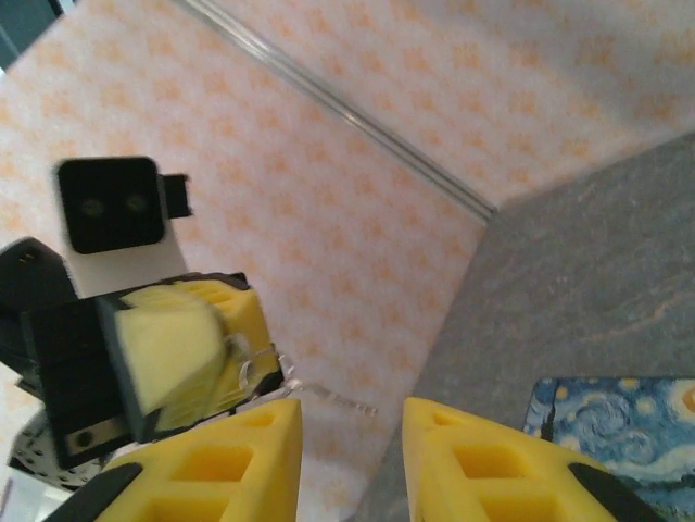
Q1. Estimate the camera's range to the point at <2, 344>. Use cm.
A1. 26

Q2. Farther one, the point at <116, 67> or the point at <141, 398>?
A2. point at <116, 67>

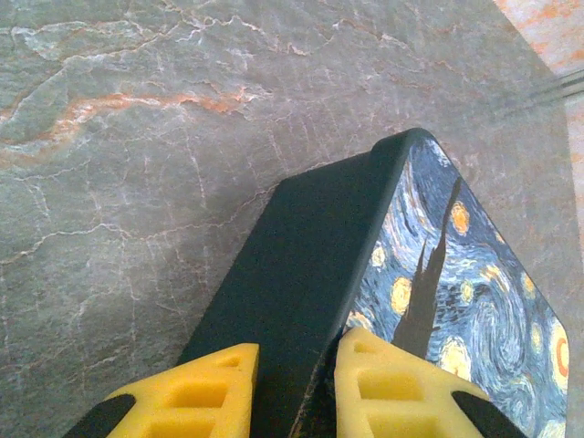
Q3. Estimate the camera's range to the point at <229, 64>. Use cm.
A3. 17

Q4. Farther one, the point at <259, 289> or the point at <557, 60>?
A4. point at <557, 60>

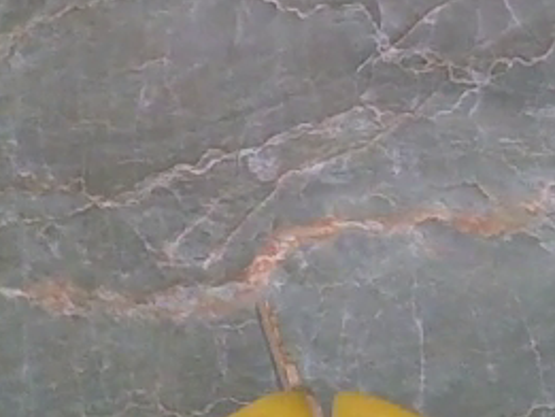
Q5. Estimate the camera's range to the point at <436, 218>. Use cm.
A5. 21

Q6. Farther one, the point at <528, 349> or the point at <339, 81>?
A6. point at <339, 81>

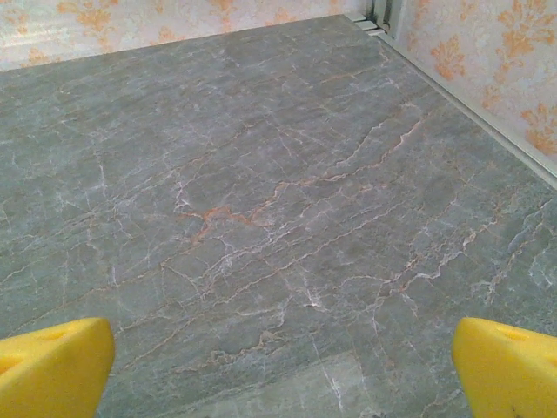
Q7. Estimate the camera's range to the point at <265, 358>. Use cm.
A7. 15

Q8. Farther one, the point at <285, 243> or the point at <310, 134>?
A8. point at <310, 134>

